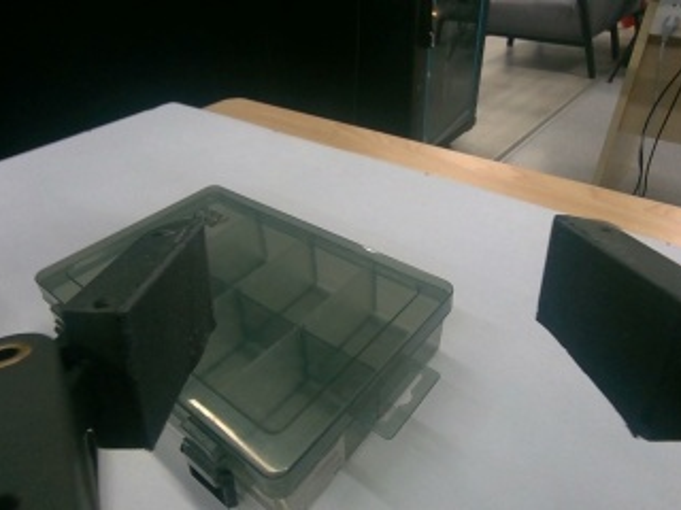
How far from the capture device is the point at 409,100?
1.492 metres

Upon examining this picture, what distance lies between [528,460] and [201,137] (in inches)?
18.45

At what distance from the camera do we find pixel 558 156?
6.479 ft

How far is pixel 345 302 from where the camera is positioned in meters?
0.249

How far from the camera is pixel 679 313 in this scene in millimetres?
68

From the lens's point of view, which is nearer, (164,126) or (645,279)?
(645,279)

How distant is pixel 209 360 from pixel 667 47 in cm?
144.9

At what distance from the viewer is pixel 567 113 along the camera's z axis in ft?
7.751

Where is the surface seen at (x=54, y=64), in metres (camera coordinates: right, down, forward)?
(-0.490, -0.327, 0.790)

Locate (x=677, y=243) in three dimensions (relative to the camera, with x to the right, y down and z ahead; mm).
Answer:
(272, -9, 368)

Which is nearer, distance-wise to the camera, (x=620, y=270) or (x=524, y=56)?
(x=620, y=270)

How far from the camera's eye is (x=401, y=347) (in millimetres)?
212

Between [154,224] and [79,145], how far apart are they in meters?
0.303

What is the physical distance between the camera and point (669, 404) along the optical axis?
0.074m

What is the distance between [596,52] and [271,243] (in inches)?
148.34

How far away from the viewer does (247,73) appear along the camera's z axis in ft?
4.028

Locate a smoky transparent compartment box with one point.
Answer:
(320,309)

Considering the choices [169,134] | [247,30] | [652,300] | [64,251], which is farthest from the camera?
[247,30]
